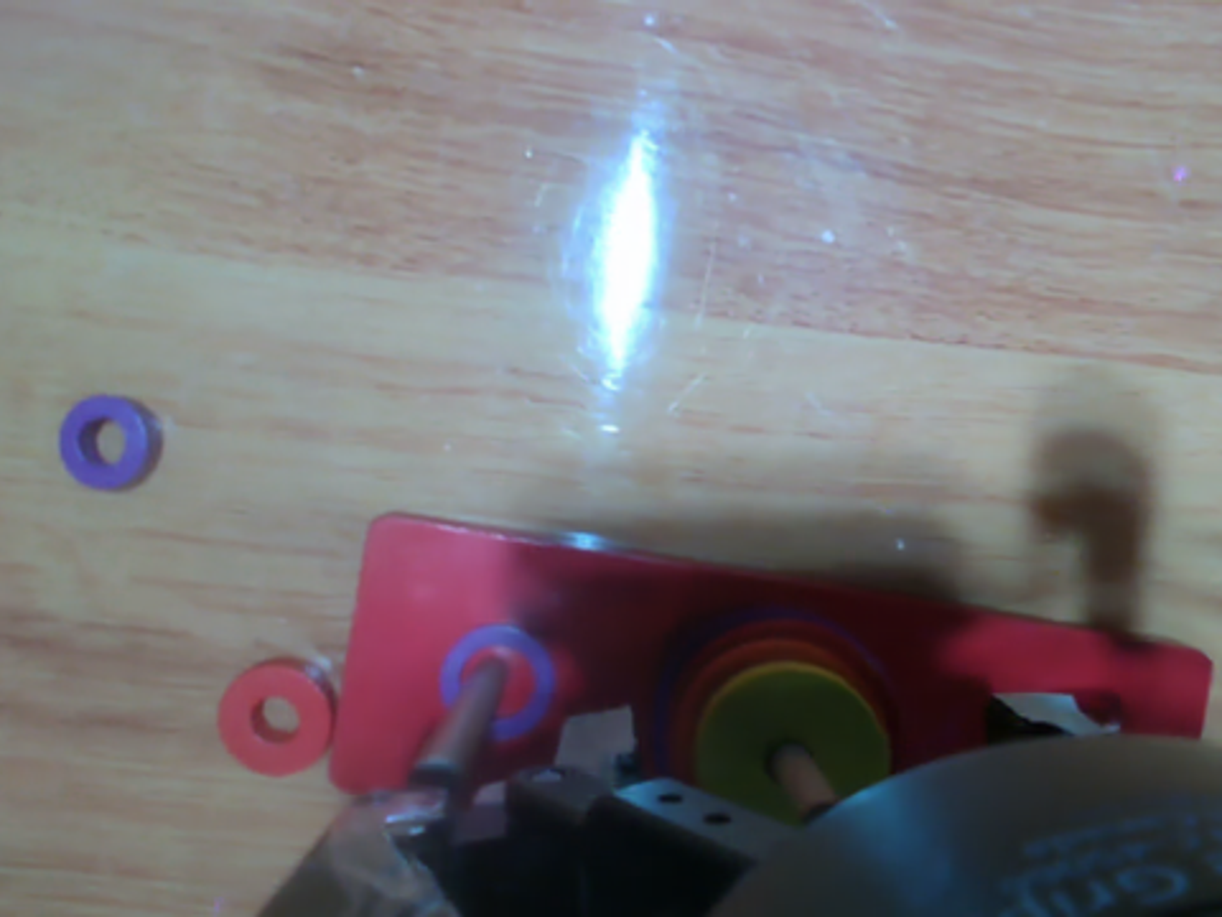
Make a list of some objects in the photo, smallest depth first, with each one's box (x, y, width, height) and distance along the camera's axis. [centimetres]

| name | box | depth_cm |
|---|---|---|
| yellow ring | [695, 662, 196, 161] | 21.2 |
| red ring | [670, 637, 213, 145] | 22.1 |
| purple ring | [652, 606, 229, 171] | 24.0 |
| purple ring | [440, 624, 115, 117] | 24.3 |
| red ring | [461, 644, 76, 74] | 24.3 |
| red rectangular base | [331, 515, 881, 277] | 24.5 |
| purple ring | [59, 395, 101, 94] | 24.7 |
| red ring | [219, 660, 115, 117] | 25.1 |

